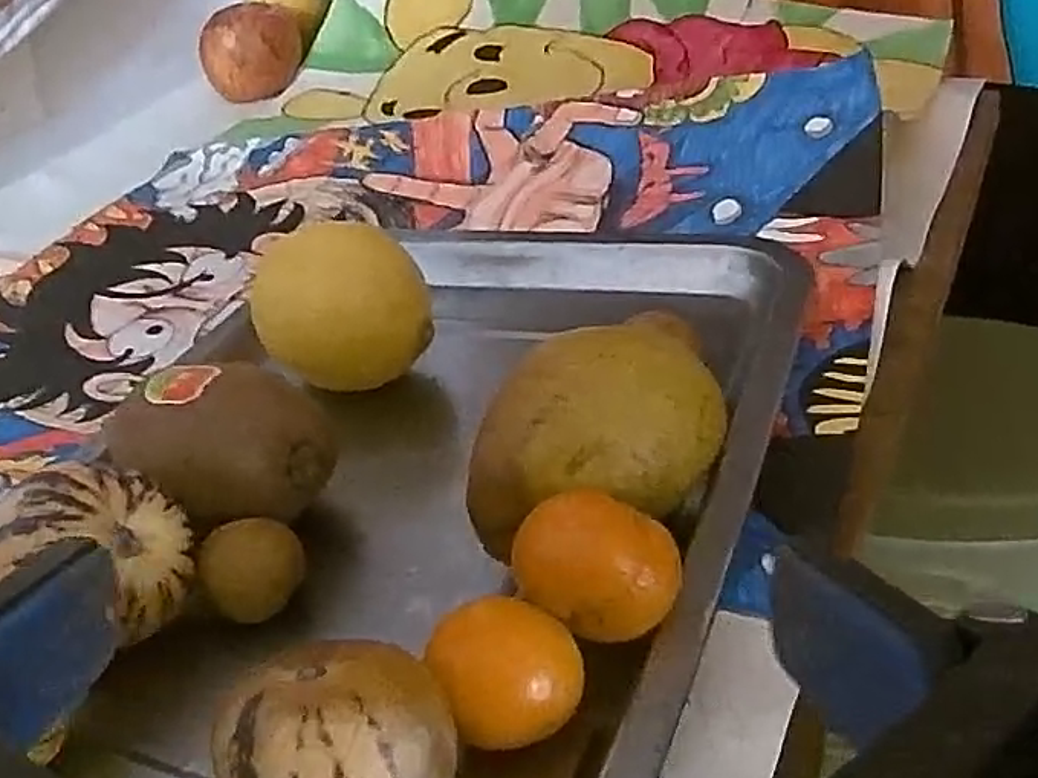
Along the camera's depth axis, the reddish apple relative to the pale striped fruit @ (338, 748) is farther.
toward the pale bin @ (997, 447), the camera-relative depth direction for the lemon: farther
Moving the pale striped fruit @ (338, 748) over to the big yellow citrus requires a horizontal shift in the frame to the right.
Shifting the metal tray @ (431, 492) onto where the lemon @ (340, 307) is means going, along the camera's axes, 2.9 cm to the left, 5.2 cm up and 3.5 cm forward.
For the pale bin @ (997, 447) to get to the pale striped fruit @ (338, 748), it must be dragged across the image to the left.
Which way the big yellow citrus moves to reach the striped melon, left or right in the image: left.
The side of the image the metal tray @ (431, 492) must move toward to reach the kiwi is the left.
